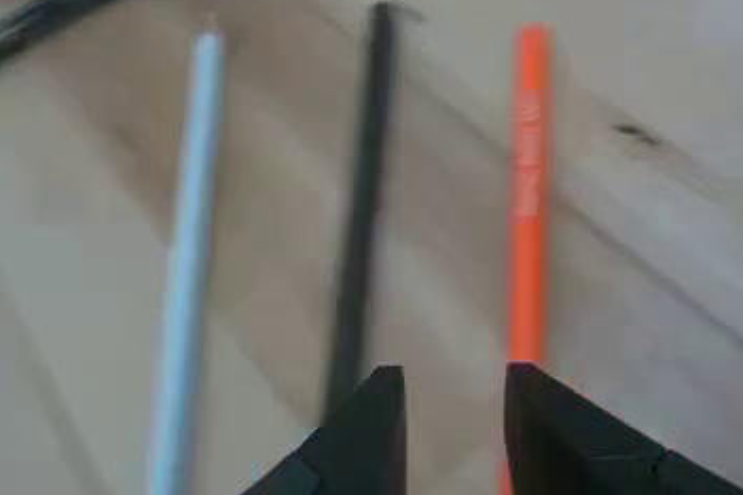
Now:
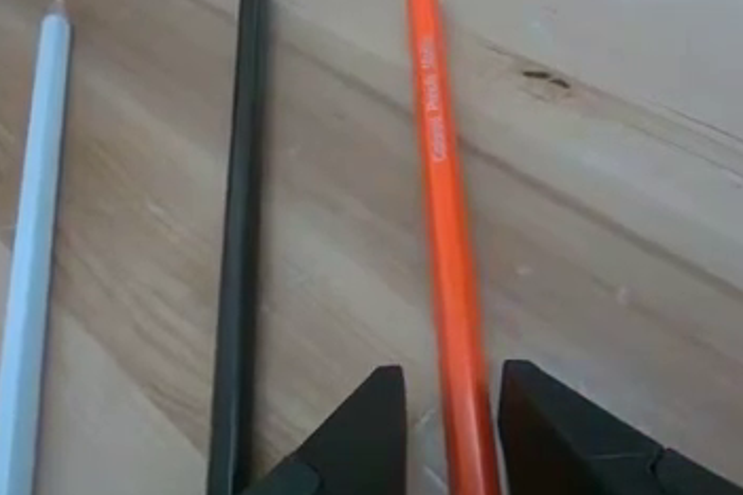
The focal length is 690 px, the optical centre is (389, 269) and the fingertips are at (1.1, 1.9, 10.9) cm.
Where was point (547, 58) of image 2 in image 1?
[639, 112]
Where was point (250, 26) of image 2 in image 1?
[373, 59]
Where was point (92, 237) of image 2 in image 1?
[238, 247]
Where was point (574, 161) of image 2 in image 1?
[648, 222]
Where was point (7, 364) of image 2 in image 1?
[172, 354]
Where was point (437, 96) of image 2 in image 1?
[533, 149]
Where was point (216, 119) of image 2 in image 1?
[342, 145]
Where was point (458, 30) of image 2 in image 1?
[563, 78]
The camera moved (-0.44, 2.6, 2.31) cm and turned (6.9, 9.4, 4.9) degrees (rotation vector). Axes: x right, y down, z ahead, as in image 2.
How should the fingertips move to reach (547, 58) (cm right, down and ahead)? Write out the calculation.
In image 1: (639, 112)
Lens distortion: small
Corrected for the turn = (639, 112) rotated by (-6.9, -9.4, -4.9) degrees = (504, 188)
Shift in y = 188 − 58 = 130 px
Pixels from centre = 188 − 269 = -81 px
Depth = (focal length × move down − pixels from centre × move ahead) ÷ shift = (690 × 2.6 − (-81) × 2.31) ÷ 130 = (1794 − (-187.11)) ÷ 130 = 1981.11 ÷ 130 = 15.2 cm
Right of the camera = (x − centre x) × depth ÷ focal length = (547 − 389) × 15.2 ÷ 690 = 3.5 cm
Down from the camera = (y − centre y) × depth ÷ focal length = (58 − 269) × 15.2 ÷ 690 = -4.6 cm
Offset = (right, down, depth) − fingertips = (3.5, -4.6, 15.2) − (1.1, 1.9, 10.9) = (2.4, -6.5, 4.3) cm
Between the fingers? no
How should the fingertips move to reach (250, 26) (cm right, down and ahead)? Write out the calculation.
In image 1: (373, 59)
Lens distortion: small
Corrected for the turn = (373, 59) rotated by (-6.9, -9.4, -4.9) degrees = (246, 151)
Shift in y = 151 − 26 = 125 px
Pixels from centre = 151 − 269 = -118 px
Depth = (focal length × move down − pixels from centre × move ahead) ÷ shift = (690 × 2.6 − (-118) × 2.31) ÷ 125 = (1794 − (-272.58)) ÷ 125 = 2066.58 ÷ 125 = 16.5 cm
Right of the camera = (x − centre x) × depth ÷ focal length = (250 − 389) × 16.5 ÷ 690 = -3.3 cm
Down from the camera = (y − centre y) × depth ÷ focal length = (26 − 269) × 16.5 ÷ 690 = -5.8 cm
Offset = (right, down, depth) − fingertips = (-3.3, -5.8, 16.5) − (1.1, 1.9, 10.9) = (-4.4, -7.7, 5.6) cm
Between the fingers? no
